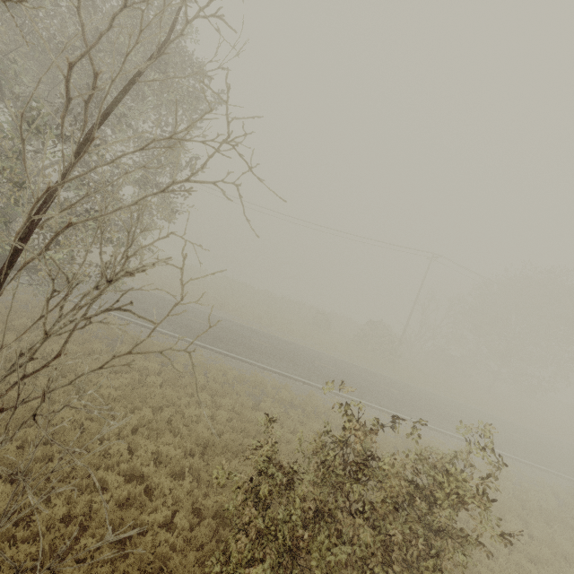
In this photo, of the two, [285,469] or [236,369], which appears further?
[236,369]

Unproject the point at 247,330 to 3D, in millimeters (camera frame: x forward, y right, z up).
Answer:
(22891, -3112, -3469)

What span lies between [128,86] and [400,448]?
15.9m

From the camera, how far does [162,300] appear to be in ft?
74.2

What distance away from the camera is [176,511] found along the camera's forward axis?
734 cm

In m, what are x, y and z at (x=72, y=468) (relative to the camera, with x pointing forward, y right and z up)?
(7.48, -5.60, -4.73)

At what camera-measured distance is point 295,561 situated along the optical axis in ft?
19.7

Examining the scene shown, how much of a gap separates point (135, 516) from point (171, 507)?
0.80m

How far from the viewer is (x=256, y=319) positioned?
27344mm

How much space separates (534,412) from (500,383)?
8409 millimetres

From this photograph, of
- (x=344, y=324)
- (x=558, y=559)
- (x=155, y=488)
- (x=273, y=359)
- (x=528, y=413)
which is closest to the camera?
(x=155, y=488)

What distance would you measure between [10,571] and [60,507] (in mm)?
1017

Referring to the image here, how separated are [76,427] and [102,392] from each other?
2065 mm

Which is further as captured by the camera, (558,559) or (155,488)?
(558,559)

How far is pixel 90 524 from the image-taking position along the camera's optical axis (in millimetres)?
6324

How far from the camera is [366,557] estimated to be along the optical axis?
539cm

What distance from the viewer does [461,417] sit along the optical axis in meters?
20.4

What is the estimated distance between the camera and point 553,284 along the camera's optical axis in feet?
85.5

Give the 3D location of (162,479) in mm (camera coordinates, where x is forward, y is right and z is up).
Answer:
(7477, -3236, -5012)

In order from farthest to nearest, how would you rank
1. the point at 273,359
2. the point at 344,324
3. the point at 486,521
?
the point at 344,324 > the point at 273,359 > the point at 486,521

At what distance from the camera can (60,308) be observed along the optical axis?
12.4 ft
